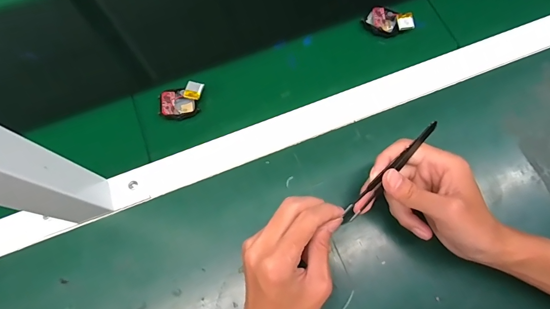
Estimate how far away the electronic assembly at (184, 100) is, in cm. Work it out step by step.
Edges: (159, 98), (200, 98)
Actual size across the line of sight ≈ 4.9 cm
Apparent size = 200 - 159 = 41 px
Focal length ≈ 330 px
Distance = focal length · actual size / apparent size = 330 · 4.9 / 41 = 39.4 cm
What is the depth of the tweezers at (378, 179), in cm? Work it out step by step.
Edges: (437, 121), (342, 221)
Actual size across the line of sight ≈ 12.4 cm
Apparent size = √((437 - 342)² + (221 - 121)²) = 138 px
Distance = focal length · actual size / apparent size = 330 · 12.4 / 138 = 29.7 cm
